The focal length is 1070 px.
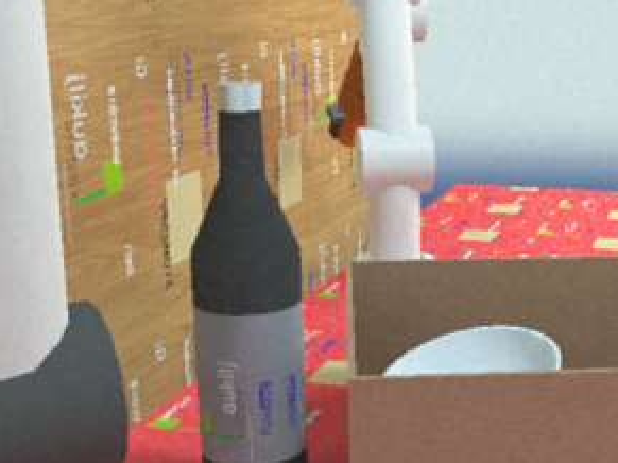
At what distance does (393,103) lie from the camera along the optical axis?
49.93 inches

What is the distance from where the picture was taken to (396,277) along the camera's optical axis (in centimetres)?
97.8

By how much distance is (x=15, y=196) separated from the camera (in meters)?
0.544

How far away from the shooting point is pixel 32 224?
0.554 meters

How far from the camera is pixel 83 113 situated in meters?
1.141

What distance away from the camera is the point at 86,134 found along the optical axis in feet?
3.760

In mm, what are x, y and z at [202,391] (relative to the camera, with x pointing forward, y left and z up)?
(761, 73, -112)

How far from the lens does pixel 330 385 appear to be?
39.67 inches

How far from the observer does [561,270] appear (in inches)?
38.29

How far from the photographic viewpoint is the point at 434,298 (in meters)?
0.982

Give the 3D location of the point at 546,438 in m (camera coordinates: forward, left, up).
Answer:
(0.696, -0.157, -0.138)
